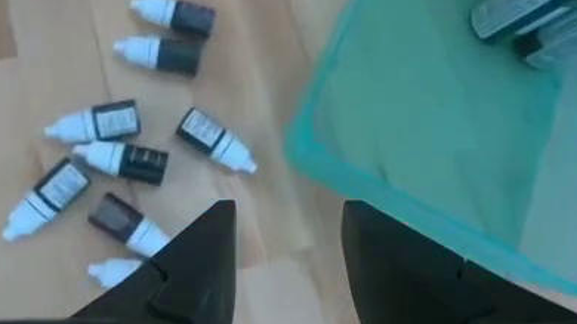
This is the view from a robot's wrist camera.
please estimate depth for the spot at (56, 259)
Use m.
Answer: 0.239 m
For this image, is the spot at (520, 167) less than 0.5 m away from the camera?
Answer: yes
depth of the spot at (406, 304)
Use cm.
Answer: 7.7 cm
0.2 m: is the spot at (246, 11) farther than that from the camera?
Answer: yes
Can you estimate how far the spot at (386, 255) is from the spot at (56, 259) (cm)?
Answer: 21.0 cm
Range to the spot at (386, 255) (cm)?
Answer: 8.3 cm
